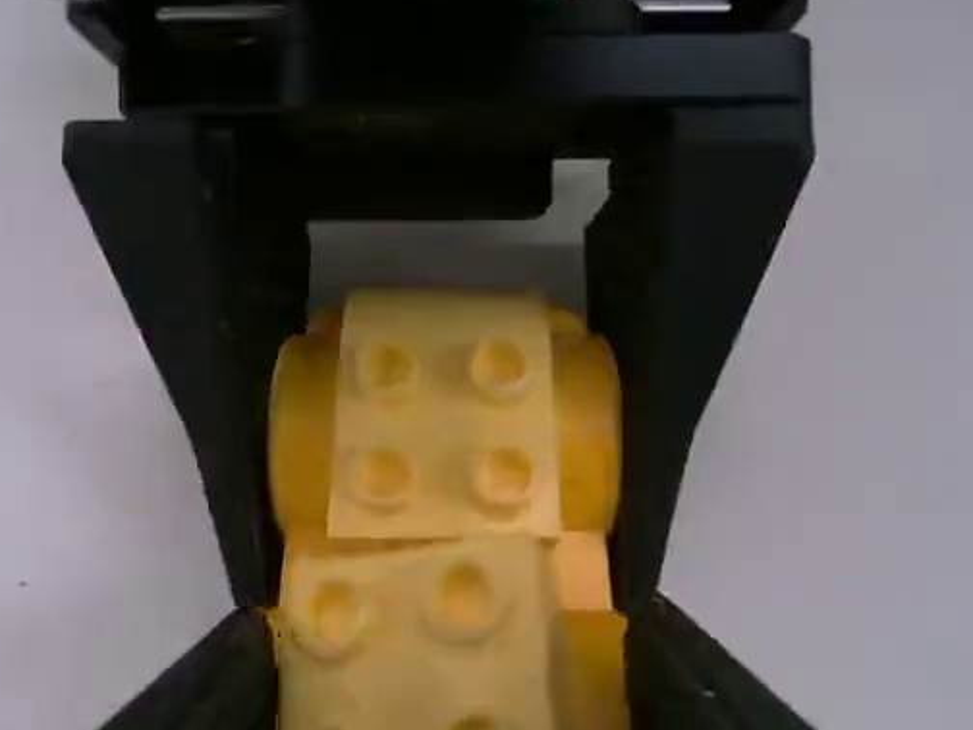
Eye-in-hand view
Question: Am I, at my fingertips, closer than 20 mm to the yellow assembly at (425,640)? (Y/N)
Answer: Y

